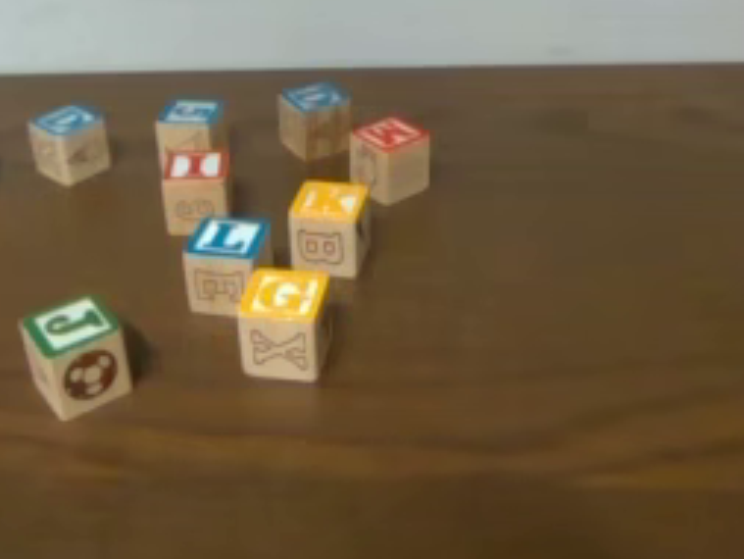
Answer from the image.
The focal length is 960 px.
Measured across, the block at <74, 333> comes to 34 millimeters.
